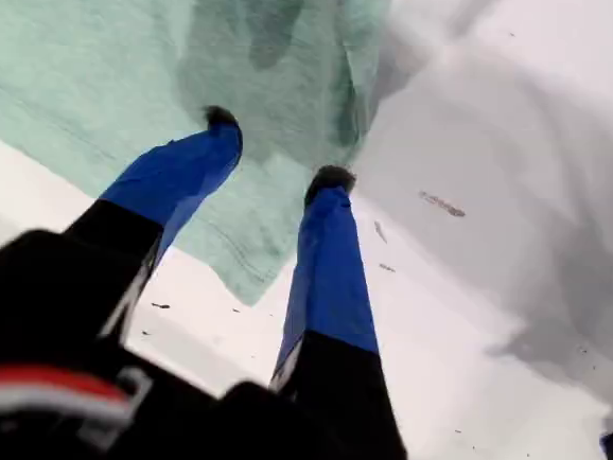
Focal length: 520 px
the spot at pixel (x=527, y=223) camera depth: 191 mm.
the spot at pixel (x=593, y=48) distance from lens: 150 mm.
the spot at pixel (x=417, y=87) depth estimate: 176 mm.
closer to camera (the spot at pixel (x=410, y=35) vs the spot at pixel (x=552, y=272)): The spot at pixel (x=410, y=35).
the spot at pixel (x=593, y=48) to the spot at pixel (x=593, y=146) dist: 32 mm.
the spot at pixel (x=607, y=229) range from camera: 182 mm.
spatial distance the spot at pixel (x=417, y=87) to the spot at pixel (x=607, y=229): 82 mm.
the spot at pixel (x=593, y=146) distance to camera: 166 mm.
